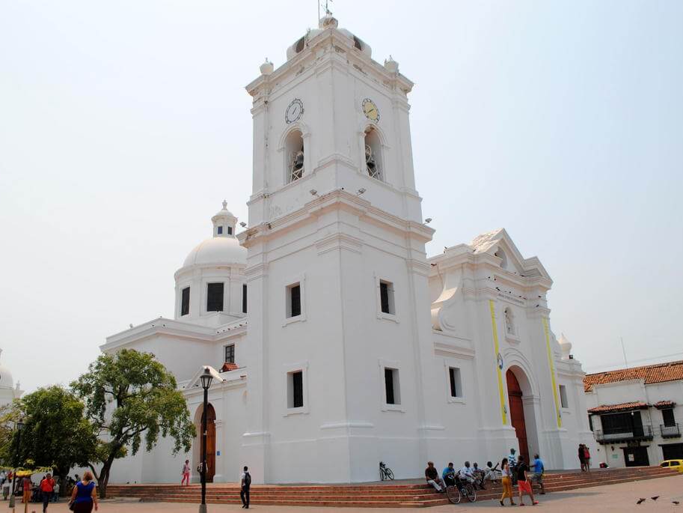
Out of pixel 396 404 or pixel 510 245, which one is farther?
pixel 510 245

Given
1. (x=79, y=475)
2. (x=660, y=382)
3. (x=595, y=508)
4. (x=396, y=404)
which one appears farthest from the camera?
(x=660, y=382)

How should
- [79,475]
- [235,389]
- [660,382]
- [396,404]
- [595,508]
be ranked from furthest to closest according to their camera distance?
[660,382], [79,475], [235,389], [396,404], [595,508]

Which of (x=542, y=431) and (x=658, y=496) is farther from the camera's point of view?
(x=542, y=431)

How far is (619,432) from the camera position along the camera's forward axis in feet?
142

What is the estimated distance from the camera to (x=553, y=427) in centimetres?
2750

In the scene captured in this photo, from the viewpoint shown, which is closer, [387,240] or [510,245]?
[387,240]

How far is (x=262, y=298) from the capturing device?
74.7 ft

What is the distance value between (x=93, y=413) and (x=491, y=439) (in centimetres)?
1521

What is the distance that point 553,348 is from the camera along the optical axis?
30.4 m

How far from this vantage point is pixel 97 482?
994 inches

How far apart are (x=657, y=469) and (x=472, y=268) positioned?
42.0 ft

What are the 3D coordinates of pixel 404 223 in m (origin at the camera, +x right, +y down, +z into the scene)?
(2.36, -1.24, 23.42)

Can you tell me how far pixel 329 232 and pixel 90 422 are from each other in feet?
39.0

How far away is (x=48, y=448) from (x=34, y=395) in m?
2.06

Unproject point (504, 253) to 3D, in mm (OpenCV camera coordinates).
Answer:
(7701, -145, 29486)

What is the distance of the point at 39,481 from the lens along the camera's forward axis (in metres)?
33.8

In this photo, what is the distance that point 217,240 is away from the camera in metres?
38.5

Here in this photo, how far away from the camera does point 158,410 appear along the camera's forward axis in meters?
22.6

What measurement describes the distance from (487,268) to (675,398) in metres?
23.0

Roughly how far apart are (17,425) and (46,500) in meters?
5.53

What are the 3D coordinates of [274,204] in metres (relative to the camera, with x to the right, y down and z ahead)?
(-2.56, -1.99, 23.91)

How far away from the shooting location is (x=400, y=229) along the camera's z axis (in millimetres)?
23305
